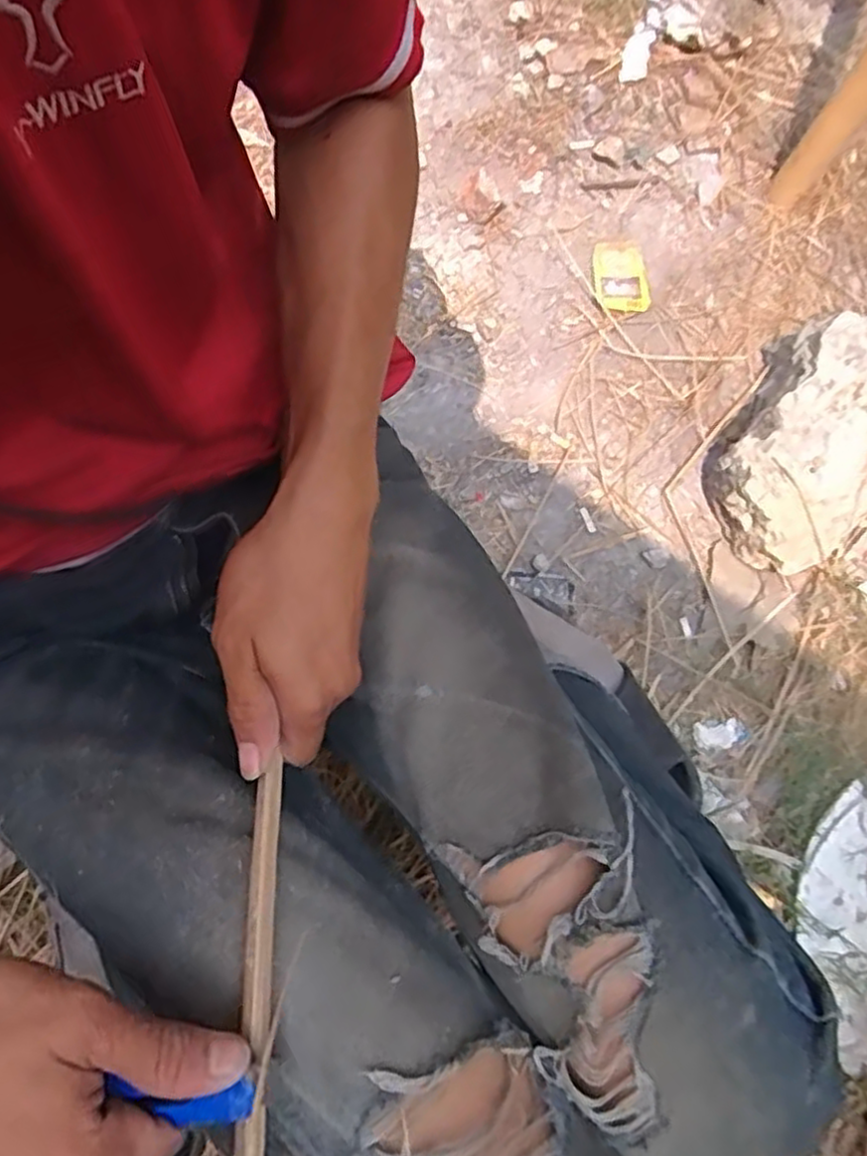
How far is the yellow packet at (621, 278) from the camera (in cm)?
91.9
